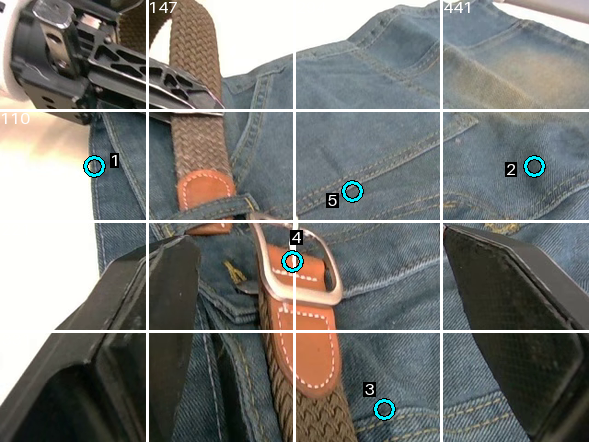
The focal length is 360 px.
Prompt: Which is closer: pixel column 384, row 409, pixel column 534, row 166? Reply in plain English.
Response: I'd say pixel column 384, row 409.

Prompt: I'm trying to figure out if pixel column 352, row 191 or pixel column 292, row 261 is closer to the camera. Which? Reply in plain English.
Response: Pretty sure it's pixel column 292, row 261.

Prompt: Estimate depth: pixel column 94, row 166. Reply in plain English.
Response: It's about 0.200 m away.

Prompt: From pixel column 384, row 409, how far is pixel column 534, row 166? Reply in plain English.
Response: Around 0.187 m.

